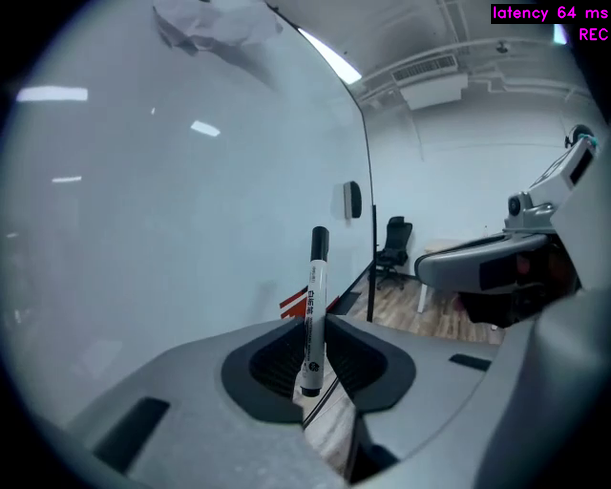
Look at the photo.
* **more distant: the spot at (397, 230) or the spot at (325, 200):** The spot at (397, 230)
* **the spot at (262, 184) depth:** 19.4 cm
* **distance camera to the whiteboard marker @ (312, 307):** 11.1 cm
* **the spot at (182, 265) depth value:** 11.9 cm
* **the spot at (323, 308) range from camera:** 11.1 cm
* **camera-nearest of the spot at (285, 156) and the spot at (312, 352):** The spot at (312, 352)
